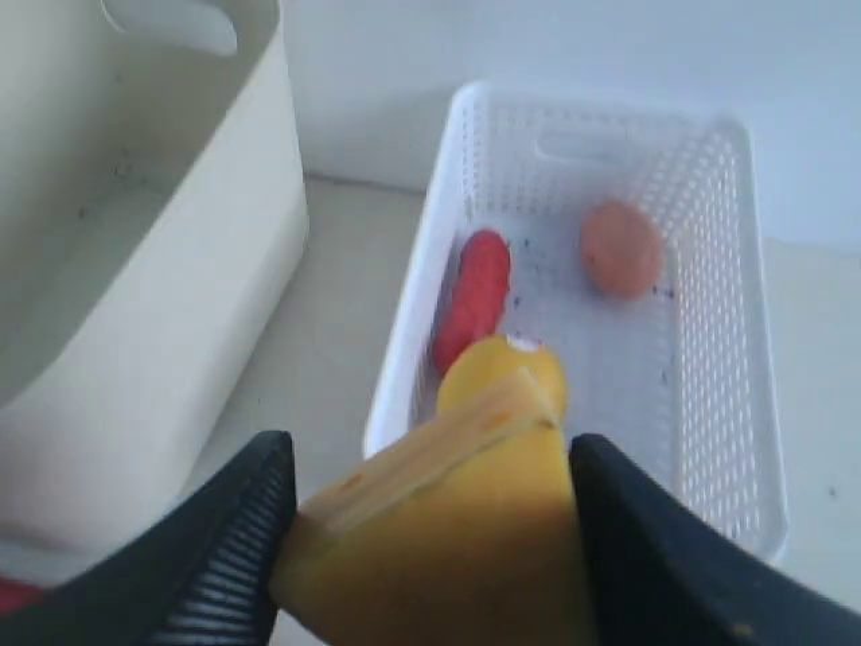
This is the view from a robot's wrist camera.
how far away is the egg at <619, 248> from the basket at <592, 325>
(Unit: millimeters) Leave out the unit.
44

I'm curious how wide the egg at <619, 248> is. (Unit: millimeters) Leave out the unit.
54

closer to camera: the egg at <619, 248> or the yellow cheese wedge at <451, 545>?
yellow cheese wedge

